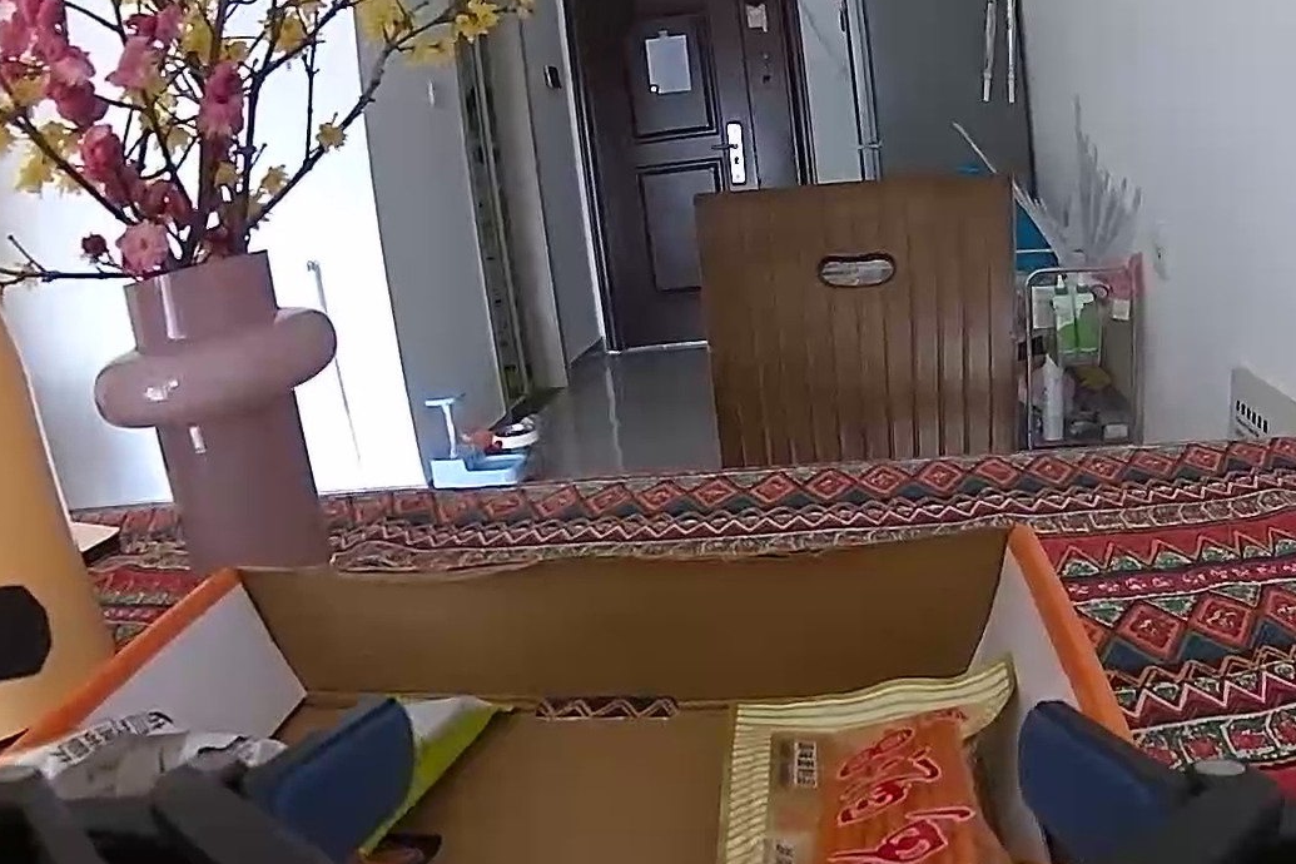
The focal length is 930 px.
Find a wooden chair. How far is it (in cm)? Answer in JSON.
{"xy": [862, 318], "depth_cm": 111.2}
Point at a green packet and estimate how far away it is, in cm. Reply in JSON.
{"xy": [448, 731], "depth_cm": 31.7}
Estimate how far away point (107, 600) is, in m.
0.524
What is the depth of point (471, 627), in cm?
36.2
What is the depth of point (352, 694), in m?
0.380
